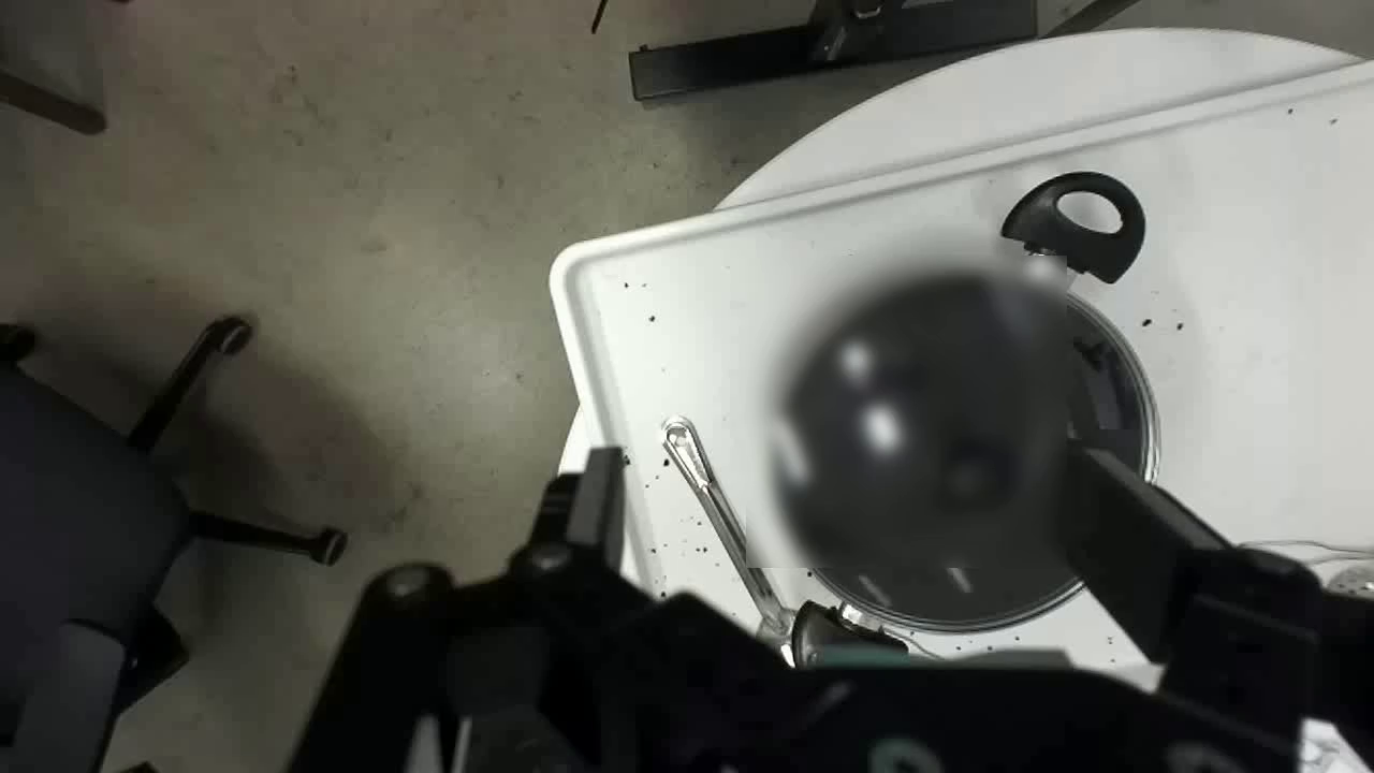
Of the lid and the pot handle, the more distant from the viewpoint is the lid.
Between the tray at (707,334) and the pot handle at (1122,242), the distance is 299 mm.
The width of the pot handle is 54 mm.
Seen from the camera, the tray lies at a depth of 642 mm.
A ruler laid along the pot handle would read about 78 mm.
